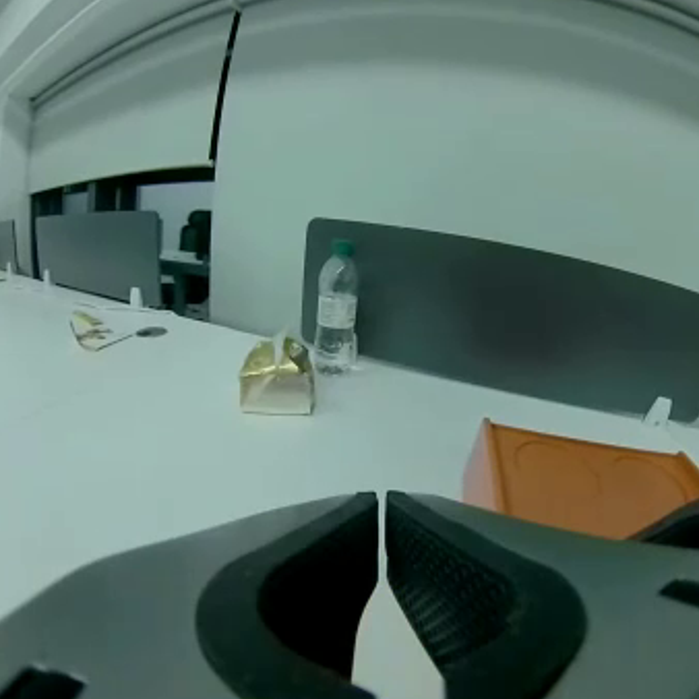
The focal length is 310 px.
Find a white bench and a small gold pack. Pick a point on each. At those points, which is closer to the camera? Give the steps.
White bench: at (123, 422), depth ≈ 31.4 cm
Small gold pack: at (278, 379), depth ≈ 38.0 cm
Comparison: 31.4 < 38.0
Closer to the camera: white bench
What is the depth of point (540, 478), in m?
0.23
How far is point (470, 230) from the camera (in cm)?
70.4
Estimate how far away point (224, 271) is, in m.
0.92
